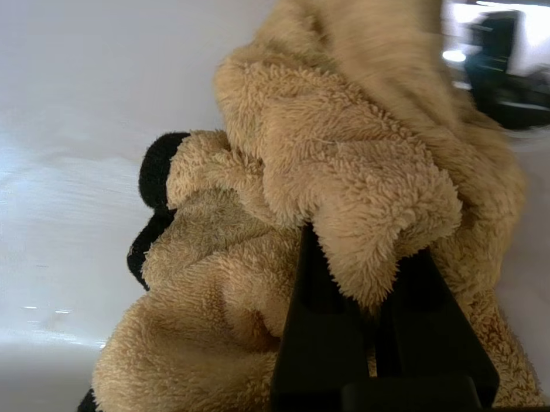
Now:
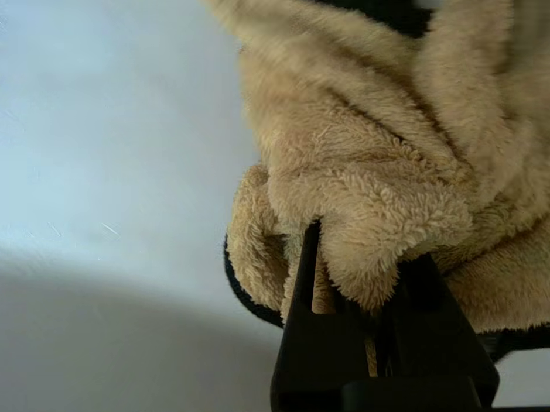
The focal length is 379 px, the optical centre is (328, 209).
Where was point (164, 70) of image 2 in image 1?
out of view
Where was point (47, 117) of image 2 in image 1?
out of view
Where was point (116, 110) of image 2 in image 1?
out of view
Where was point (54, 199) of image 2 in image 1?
out of view
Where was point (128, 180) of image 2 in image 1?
out of view
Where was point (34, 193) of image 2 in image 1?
out of view
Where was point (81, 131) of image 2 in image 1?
out of view
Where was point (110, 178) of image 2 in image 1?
out of view
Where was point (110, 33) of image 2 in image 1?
out of view
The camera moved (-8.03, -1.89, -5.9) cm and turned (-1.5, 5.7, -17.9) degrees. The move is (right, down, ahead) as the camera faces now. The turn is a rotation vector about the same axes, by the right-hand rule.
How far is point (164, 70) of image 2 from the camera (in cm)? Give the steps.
Match in image 1: out of view, so can't triangulate
Depth ≈ 13.6 cm
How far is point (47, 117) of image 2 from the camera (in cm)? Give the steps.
Match in image 1: out of view, so can't triangulate
Depth ≈ 14.5 cm
